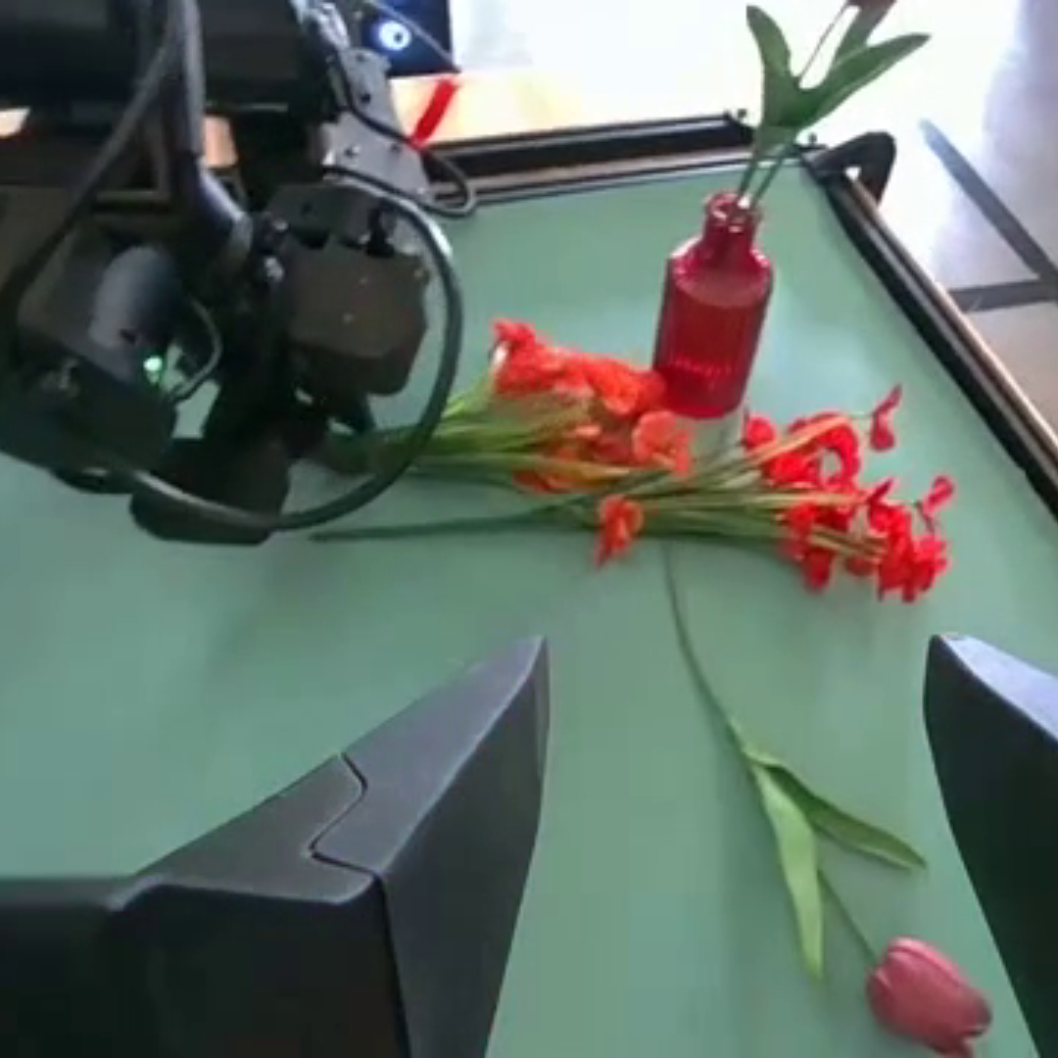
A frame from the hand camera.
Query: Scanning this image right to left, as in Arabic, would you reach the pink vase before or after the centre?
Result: before
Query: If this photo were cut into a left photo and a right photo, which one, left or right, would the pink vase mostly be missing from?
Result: left
